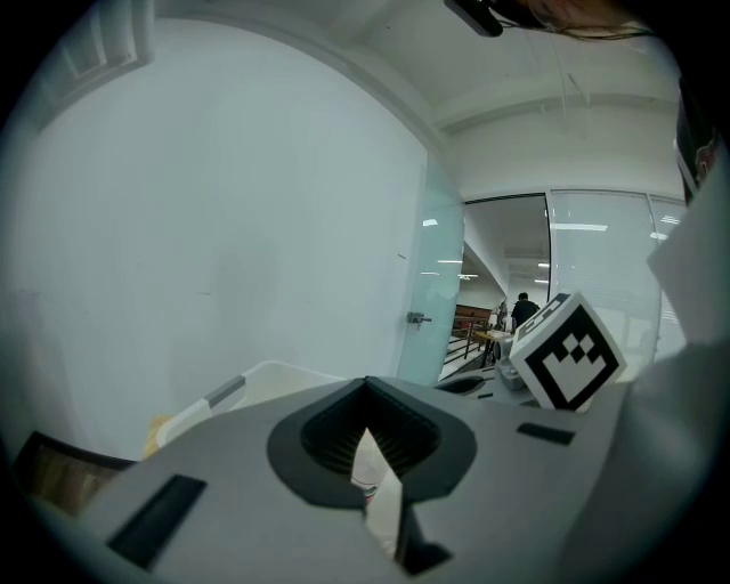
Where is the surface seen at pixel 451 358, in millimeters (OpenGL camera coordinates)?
(1623, -1252, -2942)

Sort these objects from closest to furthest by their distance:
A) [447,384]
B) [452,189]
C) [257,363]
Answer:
[447,384]
[257,363]
[452,189]

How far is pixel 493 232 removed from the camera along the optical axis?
8.893ft

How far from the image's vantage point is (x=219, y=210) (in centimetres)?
50.2

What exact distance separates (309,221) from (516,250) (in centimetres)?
460.7

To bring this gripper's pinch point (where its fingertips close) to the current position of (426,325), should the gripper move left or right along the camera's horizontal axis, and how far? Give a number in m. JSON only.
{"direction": "right", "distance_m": 0.478}

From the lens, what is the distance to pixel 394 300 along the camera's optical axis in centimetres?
119.9

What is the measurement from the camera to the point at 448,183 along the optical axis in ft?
4.72

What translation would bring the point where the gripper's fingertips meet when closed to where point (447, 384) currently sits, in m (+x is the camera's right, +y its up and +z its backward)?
(0.088, -0.054, -0.066)

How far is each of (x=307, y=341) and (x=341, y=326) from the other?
0.21 metres

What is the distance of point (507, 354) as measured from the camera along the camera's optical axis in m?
0.13

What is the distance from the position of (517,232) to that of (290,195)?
151.63 inches

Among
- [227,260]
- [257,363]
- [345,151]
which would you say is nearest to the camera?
[227,260]

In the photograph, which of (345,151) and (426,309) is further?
(426,309)

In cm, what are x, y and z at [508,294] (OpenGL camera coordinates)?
(390.6, -6.5, -392.5)

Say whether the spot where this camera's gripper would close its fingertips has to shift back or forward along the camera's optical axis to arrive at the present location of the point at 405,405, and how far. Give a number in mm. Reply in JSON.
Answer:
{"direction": "back", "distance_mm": 43}

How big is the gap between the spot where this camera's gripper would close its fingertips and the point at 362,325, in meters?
0.94

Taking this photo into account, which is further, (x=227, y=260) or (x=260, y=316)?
(x=260, y=316)

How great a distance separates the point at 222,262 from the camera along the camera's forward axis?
542 mm

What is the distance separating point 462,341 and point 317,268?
12.290 feet

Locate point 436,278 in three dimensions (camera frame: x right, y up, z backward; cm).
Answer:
(59.6, 11.4, -137.8)

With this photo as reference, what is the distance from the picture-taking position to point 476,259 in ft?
9.13

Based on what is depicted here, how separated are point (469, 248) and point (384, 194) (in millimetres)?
2057

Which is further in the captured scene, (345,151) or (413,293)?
(413,293)

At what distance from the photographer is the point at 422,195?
1.31 m

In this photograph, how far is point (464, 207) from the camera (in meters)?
1.73

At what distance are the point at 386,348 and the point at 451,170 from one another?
7.564ft
